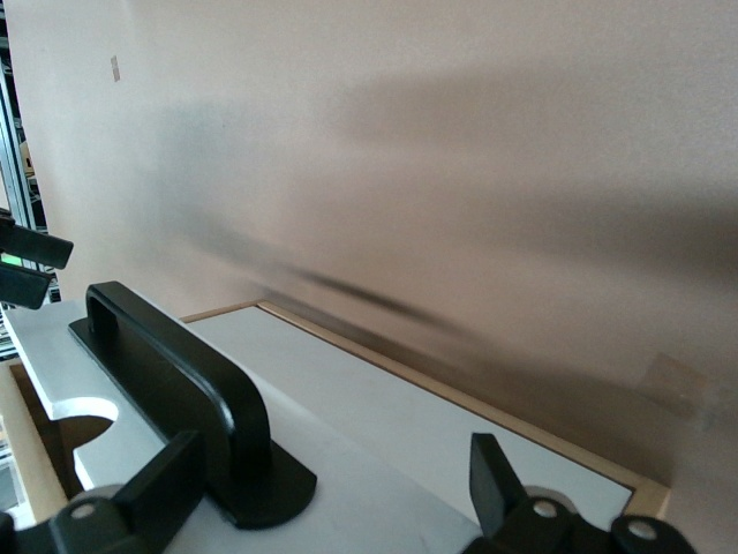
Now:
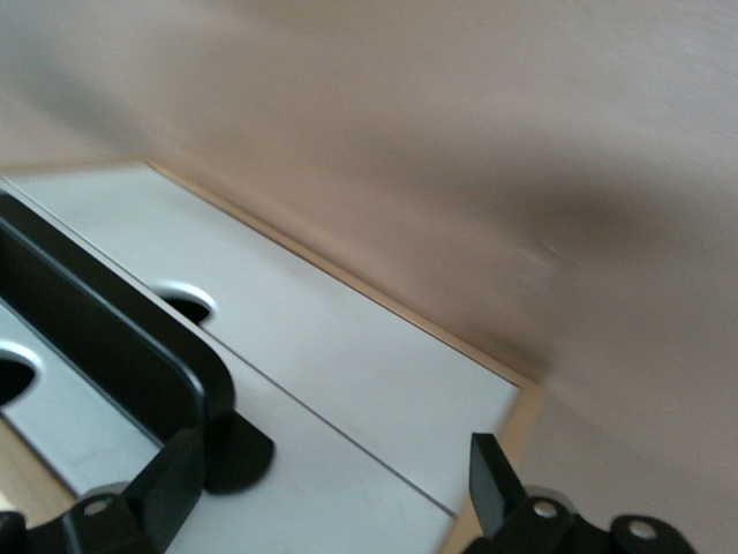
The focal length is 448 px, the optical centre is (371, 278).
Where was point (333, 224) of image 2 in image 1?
[428, 341]
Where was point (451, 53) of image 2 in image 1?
[522, 163]
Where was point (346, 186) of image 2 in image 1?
[436, 303]
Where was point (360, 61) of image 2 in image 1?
[433, 183]
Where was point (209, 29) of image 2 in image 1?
[302, 174]
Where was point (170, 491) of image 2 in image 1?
on the gripper
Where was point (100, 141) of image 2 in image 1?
[228, 275]
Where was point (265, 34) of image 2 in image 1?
[348, 170]
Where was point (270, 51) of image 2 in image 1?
[353, 185]
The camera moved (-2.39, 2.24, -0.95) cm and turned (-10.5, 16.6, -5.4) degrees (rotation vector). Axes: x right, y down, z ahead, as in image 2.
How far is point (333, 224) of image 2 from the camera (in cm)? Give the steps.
In image 1: (428, 341)
Lens distortion: small
Corrected for the turn = (428, 341) rotated by (10.5, -16.6, 5.4) degrees = (295, 257)
Parallax in x = 295 - 333 = -38 px
Pixels from centre = 295 - 371 = -76 px
Depth = (focal length × move right - pixels from centre × move ahead) / parallax = (448 × (-2.39) - (-76) × (-0.95)) / (-38) = (-1070.72 - 72.2) / (-38) = -1142.92 / (-38) = 30.1 cm
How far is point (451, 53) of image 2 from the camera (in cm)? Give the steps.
In image 1: (522, 163)
Lens distortion: small
Corrected for the turn = (522, 163) rotated by (10.5, -16.6, 5.4) degrees = (406, 89)
Parallax in x = 406 - 451 = -45 px
Pixels from centre = 406 - 371 = 35 px
Depth = (focal length × move right - pixels from centre × move ahead) / parallax = (448 × (-2.39) - 35 × (-0.95)) / (-45) = (-1070.72 - (-33.25)) / (-45) = -1037.47 / (-45) = 23.1 cm
